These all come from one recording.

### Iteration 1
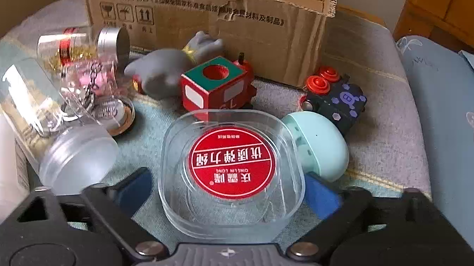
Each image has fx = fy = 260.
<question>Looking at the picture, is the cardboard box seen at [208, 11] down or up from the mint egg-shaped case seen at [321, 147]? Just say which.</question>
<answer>up</answer>
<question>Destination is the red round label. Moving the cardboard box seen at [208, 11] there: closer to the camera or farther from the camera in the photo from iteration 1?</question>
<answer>closer</answer>

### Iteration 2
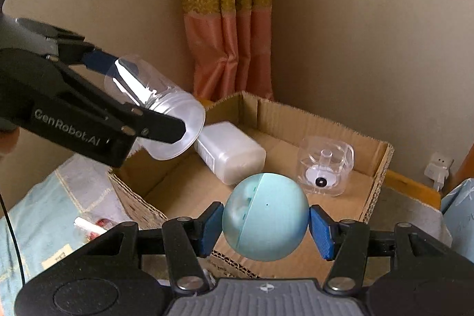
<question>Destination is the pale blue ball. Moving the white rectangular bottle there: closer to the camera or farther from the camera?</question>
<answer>closer</answer>
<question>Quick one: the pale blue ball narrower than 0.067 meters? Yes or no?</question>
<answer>Yes.</answer>
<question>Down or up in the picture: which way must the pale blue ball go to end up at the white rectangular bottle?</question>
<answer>up</answer>
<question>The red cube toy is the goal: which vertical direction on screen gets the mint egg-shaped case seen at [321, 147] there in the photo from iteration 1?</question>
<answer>up</answer>
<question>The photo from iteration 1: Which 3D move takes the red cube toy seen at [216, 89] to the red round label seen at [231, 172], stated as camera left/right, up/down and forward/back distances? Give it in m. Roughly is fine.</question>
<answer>right by 0.01, down by 0.04, back by 0.04</answer>
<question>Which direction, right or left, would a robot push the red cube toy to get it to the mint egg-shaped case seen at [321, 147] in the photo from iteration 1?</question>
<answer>right</answer>
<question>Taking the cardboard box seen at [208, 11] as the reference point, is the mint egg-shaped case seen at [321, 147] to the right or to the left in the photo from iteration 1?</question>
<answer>right</answer>
